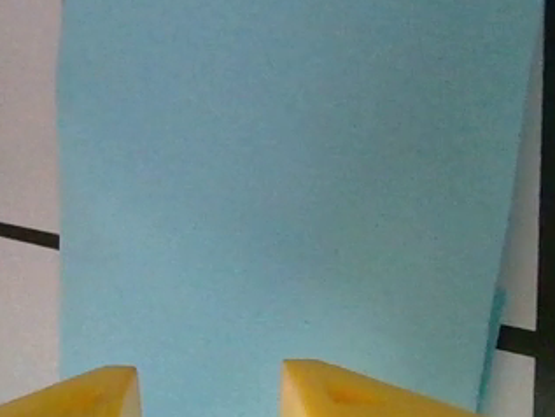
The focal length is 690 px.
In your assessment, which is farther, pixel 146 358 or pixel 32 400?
pixel 146 358

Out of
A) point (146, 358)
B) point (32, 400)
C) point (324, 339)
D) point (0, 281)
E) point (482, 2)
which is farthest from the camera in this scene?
point (0, 281)

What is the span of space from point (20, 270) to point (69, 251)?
0.022 m

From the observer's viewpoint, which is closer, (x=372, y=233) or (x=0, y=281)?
(x=372, y=233)

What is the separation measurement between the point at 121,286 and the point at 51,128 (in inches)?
1.59

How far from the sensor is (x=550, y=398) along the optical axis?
107 mm

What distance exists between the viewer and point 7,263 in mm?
176

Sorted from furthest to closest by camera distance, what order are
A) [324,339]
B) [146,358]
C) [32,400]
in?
[146,358] > [324,339] > [32,400]

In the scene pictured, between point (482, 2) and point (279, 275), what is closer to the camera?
point (482, 2)

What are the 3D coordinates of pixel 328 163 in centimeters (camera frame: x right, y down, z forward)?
(0.8, -0.8, 11.9)

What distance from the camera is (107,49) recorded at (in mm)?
142

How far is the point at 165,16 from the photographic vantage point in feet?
0.434

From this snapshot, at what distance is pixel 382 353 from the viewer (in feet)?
0.394

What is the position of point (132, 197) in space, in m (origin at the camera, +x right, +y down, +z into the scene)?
(-0.031, -0.002, 0.146)

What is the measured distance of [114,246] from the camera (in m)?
0.152

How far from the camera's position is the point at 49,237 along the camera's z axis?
164 millimetres

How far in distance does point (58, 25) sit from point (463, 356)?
0.350 ft

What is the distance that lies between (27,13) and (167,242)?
0.214ft

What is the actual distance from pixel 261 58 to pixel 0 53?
0.078 m

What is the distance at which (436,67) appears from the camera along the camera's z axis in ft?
0.348

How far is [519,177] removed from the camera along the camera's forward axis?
0.338ft

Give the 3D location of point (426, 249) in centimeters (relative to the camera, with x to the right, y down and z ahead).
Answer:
(2.3, 0.6, 11.2)

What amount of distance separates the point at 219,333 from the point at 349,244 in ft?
0.117
